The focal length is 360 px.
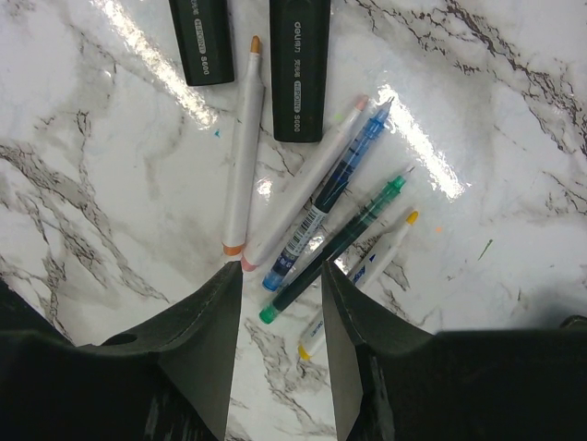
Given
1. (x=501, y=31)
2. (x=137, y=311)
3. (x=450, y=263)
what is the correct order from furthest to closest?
(x=137, y=311)
(x=450, y=263)
(x=501, y=31)

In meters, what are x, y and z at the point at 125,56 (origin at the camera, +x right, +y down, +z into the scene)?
(-0.085, -0.083, 0.183)

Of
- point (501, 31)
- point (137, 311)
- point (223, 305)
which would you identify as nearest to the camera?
point (223, 305)

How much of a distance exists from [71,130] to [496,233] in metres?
0.239

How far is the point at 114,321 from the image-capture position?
0.239 m

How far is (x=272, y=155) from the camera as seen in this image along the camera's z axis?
19.2 centimetres

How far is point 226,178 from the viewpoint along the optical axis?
7.84 inches

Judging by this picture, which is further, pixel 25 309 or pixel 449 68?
pixel 25 309

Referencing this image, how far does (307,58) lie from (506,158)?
11.1cm

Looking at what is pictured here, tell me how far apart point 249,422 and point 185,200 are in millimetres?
168

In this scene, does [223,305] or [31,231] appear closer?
[223,305]

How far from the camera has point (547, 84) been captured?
16.9cm

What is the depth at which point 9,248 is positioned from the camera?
228 mm

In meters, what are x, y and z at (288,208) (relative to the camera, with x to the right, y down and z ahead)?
(-0.003, -0.006, 0.191)

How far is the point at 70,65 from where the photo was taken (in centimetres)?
18.6

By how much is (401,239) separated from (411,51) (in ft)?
0.306

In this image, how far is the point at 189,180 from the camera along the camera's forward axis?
20.1 centimetres

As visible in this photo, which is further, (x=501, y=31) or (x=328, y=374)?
(x=328, y=374)

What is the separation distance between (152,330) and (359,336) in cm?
4.5

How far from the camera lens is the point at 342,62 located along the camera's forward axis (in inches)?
6.86

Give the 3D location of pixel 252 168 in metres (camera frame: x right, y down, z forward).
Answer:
(-0.022, -0.027, 0.191)

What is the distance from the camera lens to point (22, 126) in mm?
200
